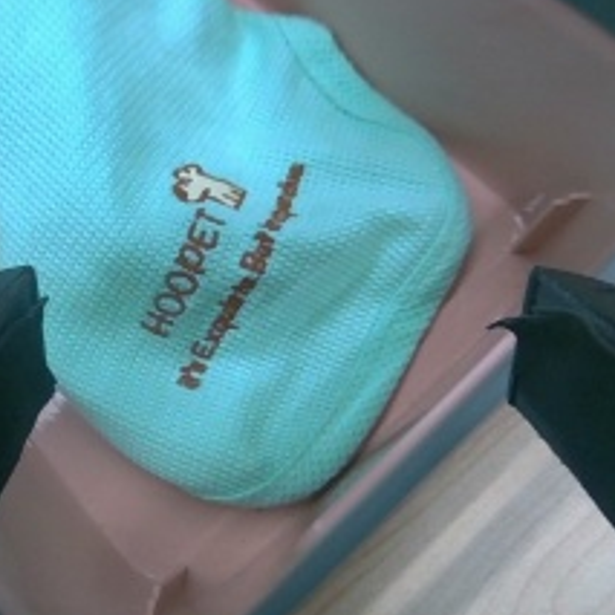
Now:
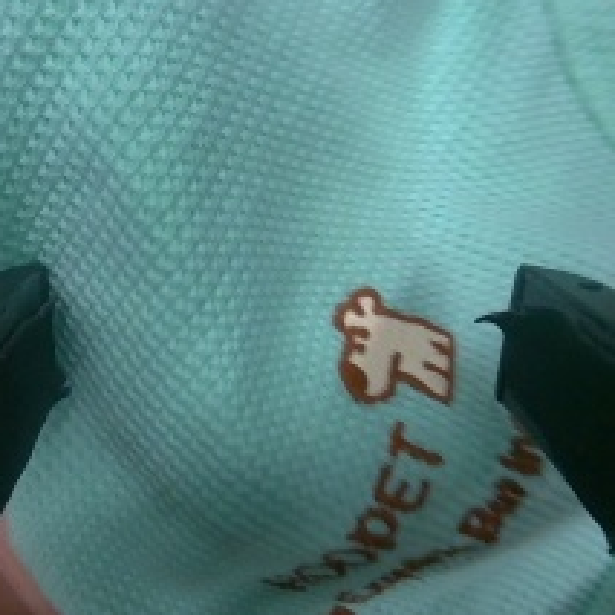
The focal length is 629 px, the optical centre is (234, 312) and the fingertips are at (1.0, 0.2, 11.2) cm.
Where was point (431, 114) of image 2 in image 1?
[235, 96]
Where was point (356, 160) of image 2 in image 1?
[194, 115]
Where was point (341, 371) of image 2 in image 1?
[173, 189]
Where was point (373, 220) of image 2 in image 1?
[199, 137]
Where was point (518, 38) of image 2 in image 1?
[276, 58]
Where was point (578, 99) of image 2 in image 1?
[317, 87]
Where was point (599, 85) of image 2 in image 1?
[325, 79]
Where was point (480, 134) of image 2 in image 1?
[262, 104]
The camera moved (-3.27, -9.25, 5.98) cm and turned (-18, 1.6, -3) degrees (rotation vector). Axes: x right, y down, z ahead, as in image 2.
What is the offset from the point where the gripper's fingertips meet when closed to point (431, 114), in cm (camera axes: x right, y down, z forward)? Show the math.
Same point in image 1: (235, 96)
Lens distortion: small
Without the rotation = (235, 96) rotated by (18, -1.6, 3) degrees = (235, -161)
Parallax in y = -161 - 114 = -275 px
Pixels from centre = -161 - 312 = -473 px
Depth = (focal length * move down - pixels from centre * move ahead) / parallax = (629 * (-9.25) - (-473) * 5.98) / (-275) = (-5818.25 - (-2828.54)) / (-275) = -2989.71 / (-275) = 10.9 cm
Right of the camera = (x - centre x) * depth / focal length = (431 - 234) * 10.9 / 629 = 3.4 cm
Down from the camera = (y - centre y) * depth / focal length = (114 - 312) * 10.9 / 629 = -3.4 cm
From the fingertips = (right, down, depth) - fingertips = (3.4, -3.4, 10.9) - (1.0, 0.2, 11.2) = (2.4, -3.6, -0.3) cm
Between the fingers? no
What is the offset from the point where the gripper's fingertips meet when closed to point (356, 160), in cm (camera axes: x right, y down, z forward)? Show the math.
Same point in image 1: (194, 115)
Lens distortion: small
Without the rotation = (194, 115) rotated by (18, -1.6, 3) degrees = (186, -138)
Parallax in y = -138 - 160 = -298 px
Pixels from centre = -138 - 312 = -450 px
Depth = (focal length * move down - pixels from centre * move ahead) / parallax = (629 * (-9.25) - (-450) * 5.98) / (-298) = (-5818.25 - (-2691)) / (-298) = -3127.25 / (-298) = 10.5 cm
Right of the camera = (x - centre x) * depth / focal length = (356 - 234) * 10.5 / 629 = 2.0 cm
Down from the camera = (y - centre y) * depth / focal length = (160 - 312) * 10.5 / 629 = -2.5 cm
From the fingertips = (right, down, depth) - fingertips = (2.0, -2.5, 10.5) - (1.0, 0.2, 11.2) = (1.0, -2.7, -0.7) cm
Between the fingers? no
